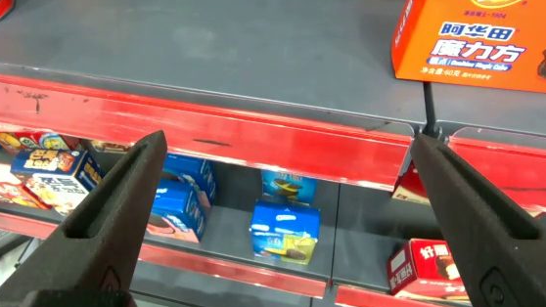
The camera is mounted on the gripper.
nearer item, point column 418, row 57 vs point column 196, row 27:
point column 418, row 57
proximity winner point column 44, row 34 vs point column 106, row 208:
point column 106, row 208
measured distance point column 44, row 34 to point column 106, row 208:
25 cm
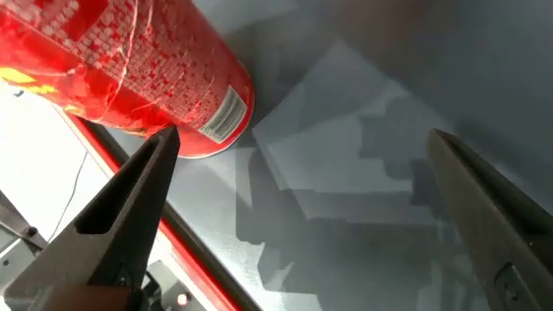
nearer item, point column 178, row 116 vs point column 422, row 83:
point column 178, row 116
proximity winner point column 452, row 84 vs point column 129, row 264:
point column 129, row 264
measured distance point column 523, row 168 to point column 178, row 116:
19 cm
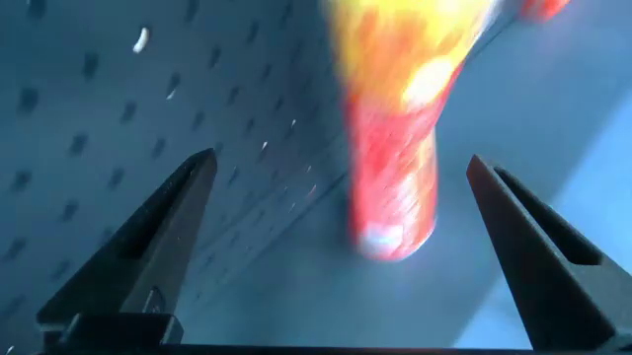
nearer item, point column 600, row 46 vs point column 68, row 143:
point column 68, row 143
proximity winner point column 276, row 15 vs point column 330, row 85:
point column 276, row 15
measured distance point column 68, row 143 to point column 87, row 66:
3 cm
